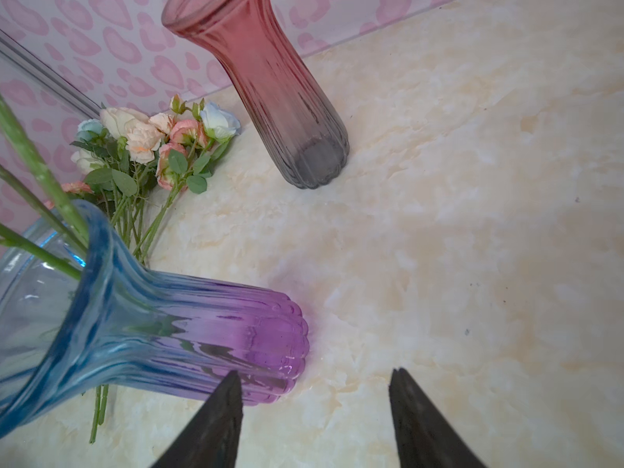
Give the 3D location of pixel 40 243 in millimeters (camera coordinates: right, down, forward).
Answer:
(-151, 5, 148)

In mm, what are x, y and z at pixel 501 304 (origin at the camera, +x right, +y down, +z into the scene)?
(164, 57, 226)

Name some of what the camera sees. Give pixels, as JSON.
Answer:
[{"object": "ribbed blue-to-purple glass vase", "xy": [185, 324]}]

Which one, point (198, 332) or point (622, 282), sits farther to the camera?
point (622, 282)

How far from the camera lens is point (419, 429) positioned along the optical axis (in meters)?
0.068

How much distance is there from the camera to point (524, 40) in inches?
12.43

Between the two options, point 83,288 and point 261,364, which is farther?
point 261,364

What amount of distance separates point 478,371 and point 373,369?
8.7cm

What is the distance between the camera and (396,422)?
0.087m

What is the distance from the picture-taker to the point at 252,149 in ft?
1.488

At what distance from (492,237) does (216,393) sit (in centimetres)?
26.6

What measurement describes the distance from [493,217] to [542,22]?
0.254 meters

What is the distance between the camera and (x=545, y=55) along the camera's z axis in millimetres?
297

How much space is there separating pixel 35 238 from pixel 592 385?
370 millimetres

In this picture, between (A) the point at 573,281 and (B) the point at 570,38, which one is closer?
(A) the point at 573,281

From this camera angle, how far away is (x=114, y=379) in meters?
0.136

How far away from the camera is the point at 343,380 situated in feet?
0.835

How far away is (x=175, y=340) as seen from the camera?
0.521ft
